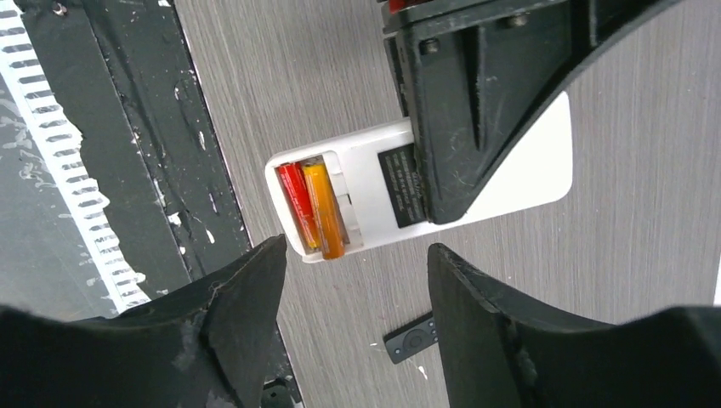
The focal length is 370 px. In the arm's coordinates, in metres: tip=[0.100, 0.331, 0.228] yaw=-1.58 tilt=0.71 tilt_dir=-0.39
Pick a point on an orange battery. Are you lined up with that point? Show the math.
Orange battery: pixel (325, 209)
Where the gripper would land if it went straight down: (343, 232)
Gap right in the image ≈ -0.008 m
Gap up in the image ≈ 0.012 m
Image right, in the arm's axes = (cos(yaw), sin(yaw)) = (cos(-1.58), sin(-1.58)) = (-0.009, -1.000)
Image up, in the arm's axes = (-sin(yaw), cos(yaw)) = (1.000, -0.009)
Move = gap right * image right + gap up * image up = -0.008 * (-0.009, -1.000) + 0.012 * (1.000, -0.009) = (0.012, 0.008) m
Target = tip + move = (0.100, 0.331) + (0.012, 0.008) = (0.112, 0.339) m
Distance to move = sqrt(0.012^2 + 0.008^2) = 0.014 m
Lined up (within 0.02 m)? 0.014 < 0.02, so yes
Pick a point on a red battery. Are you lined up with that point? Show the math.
Red battery: pixel (297, 204)
Where the gripper would land if it went straight down: (343, 232)
Gap right in the image ≈ -0.020 m
Gap up in the image ≈ 0.014 m
Image right, in the arm's axes = (cos(yaw), sin(yaw)) = (cos(-1.58), sin(-1.58)) = (-0.009, -1.000)
Image up, in the arm's axes = (-sin(yaw), cos(yaw)) = (1.000, -0.009)
Move = gap right * image right + gap up * image up = -0.020 * (-0.009, -1.000) + 0.014 * (1.000, -0.009) = (0.014, 0.020) m
Target = tip + move = (0.100, 0.331) + (0.014, 0.020) = (0.114, 0.351) m
Distance to move = sqrt(0.014^2 + 0.020^2) = 0.024 m
Lined up (within 0.02 m)? 0.024 >= 0.02, so no
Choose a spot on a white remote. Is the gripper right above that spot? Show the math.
White remote: pixel (527, 166)
Where the gripper would land if it went straight down: (343, 232)
Gap right in the image ≈ 0.076 m
Gap up in the image ≈ 0.031 m
Image right, in the arm's axes = (cos(yaw), sin(yaw)) = (cos(-1.58), sin(-1.58)) = (-0.009, -1.000)
Image up, in the arm's axes = (-sin(yaw), cos(yaw)) = (1.000, -0.009)
Move = gap right * image right + gap up * image up = 0.076 * (-0.009, -1.000) + 0.031 * (1.000, -0.009) = (0.030, -0.076) m
Target = tip + move = (0.100, 0.331) + (0.030, -0.076) = (0.130, 0.255) m
Distance to move = sqrt(0.030^2 + (-0.076)^2) = 0.082 m
Lined up (within 0.02 m)? 0.082 >= 0.02, so no
